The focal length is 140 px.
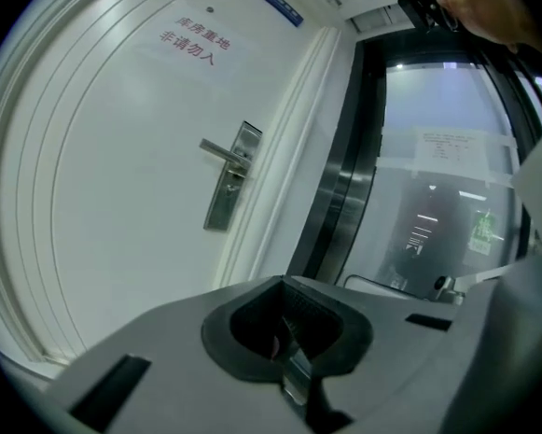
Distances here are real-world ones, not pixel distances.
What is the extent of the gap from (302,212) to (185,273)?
467mm

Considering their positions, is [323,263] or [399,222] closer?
[399,222]

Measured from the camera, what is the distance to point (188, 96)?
255 mm

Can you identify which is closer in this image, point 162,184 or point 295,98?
point 162,184

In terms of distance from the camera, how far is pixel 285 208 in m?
0.495

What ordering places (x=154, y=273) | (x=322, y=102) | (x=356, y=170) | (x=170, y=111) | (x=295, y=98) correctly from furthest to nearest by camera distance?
(x=356, y=170) > (x=322, y=102) > (x=295, y=98) > (x=154, y=273) > (x=170, y=111)

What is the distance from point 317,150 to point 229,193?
1.274 feet

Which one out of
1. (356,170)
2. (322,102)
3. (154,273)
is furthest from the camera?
(356,170)

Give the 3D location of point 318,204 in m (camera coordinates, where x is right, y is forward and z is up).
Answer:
(0.195, 0.557, 0.049)

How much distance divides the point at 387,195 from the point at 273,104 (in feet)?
1.821

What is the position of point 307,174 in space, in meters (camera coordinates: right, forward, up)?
(0.140, 0.515, 0.165)

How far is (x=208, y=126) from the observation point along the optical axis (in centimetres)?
31.0

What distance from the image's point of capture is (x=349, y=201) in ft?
1.830

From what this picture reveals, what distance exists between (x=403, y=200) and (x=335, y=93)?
22.52 inches

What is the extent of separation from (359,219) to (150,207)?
702 mm

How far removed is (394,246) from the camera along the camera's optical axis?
0.427 m

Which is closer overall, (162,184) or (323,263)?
(162,184)

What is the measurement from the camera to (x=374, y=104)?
507mm

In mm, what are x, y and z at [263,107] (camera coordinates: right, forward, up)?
(-27, 372, 343)

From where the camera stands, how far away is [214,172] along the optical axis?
1.171 feet

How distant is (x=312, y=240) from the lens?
540mm

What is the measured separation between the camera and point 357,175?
54.8 cm

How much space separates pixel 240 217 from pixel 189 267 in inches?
8.53
